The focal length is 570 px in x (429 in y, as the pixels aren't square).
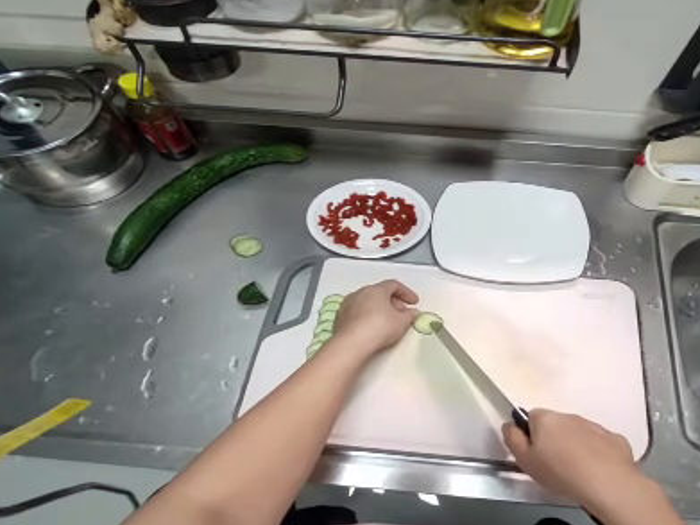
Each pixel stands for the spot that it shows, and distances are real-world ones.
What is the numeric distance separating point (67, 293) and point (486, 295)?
470mm

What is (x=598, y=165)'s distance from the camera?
70.1 cm

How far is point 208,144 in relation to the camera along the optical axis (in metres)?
0.823

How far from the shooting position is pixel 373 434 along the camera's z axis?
53.9 cm

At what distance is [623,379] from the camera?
0.545 metres

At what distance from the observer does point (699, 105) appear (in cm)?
53.5

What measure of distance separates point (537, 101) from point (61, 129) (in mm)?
548

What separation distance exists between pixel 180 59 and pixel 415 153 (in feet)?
1.071

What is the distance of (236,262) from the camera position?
675 mm

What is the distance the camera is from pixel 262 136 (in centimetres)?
83.5

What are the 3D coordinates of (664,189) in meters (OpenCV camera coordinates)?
(0.367, -0.113, 0.631)

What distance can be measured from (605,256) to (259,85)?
1.617 feet

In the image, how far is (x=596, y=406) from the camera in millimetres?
523

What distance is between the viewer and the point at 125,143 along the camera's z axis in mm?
730

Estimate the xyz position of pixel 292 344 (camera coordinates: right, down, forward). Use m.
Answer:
(-0.058, 0.113, 0.599)

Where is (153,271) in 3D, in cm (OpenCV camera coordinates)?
(-22.3, 1.4, 68.1)
